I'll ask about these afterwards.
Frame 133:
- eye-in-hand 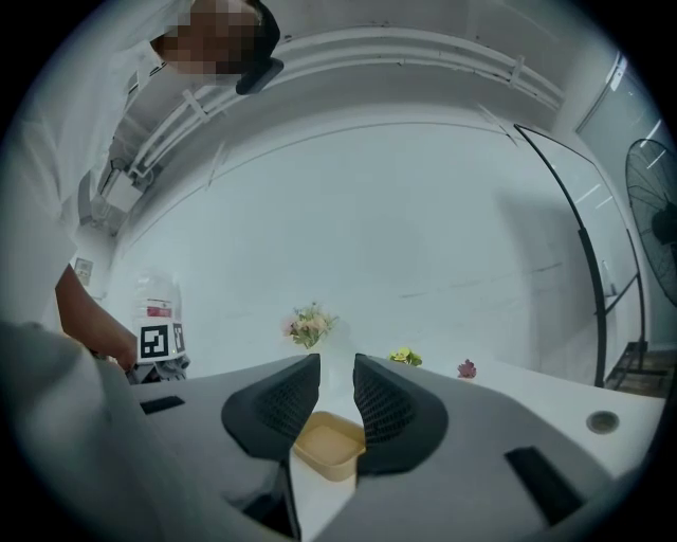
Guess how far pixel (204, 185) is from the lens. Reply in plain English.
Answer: It's roughly 103.9cm from the lens.
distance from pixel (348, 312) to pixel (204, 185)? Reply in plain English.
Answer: That's roughly 156.8cm.
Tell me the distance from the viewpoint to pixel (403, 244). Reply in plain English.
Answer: 62.1cm.
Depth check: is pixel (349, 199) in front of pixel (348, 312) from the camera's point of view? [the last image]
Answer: No.
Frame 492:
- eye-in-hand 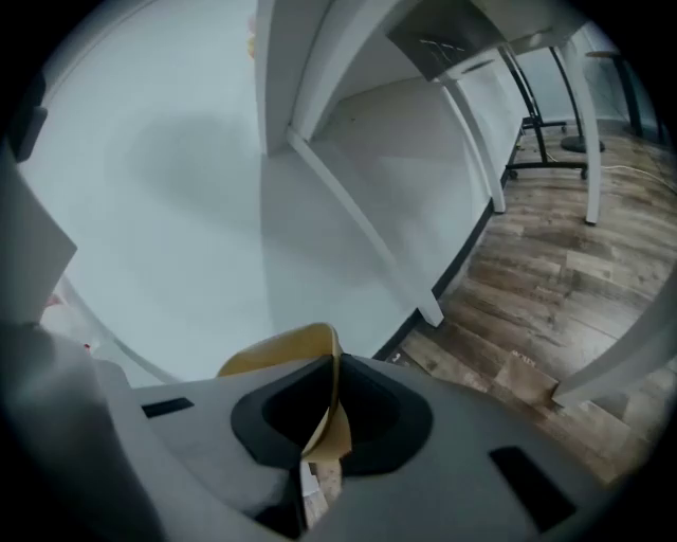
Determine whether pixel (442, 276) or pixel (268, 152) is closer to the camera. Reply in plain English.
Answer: Pixel (268, 152) sits closer.
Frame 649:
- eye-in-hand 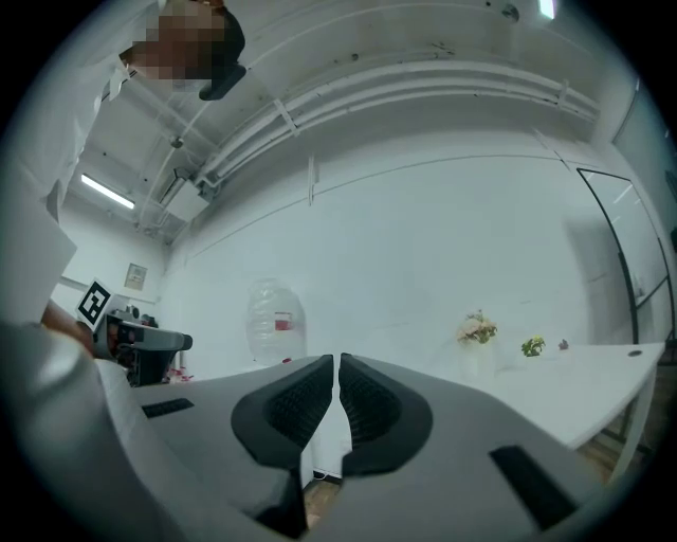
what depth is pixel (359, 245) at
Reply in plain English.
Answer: 101.4cm.
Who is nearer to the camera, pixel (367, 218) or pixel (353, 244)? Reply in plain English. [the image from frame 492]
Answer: Pixel (367, 218) is in front.
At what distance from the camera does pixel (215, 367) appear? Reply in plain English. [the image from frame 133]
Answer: The camera is 63.2cm from pixel (215, 367).
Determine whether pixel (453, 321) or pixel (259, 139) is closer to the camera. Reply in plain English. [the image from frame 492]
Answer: Pixel (259, 139) is closest.
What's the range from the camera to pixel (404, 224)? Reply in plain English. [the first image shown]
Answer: About 64.1cm from the camera.
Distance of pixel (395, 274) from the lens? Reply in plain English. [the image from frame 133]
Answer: The camera is 59.8cm from pixel (395, 274).
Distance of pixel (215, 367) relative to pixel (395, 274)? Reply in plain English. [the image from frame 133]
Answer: Around 97.7cm.
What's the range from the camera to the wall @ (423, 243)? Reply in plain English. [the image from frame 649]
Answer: Somewhere near 86.3cm.
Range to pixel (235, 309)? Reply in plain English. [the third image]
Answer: Somewhere near 128.9cm.
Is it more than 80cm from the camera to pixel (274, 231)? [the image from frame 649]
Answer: Yes.
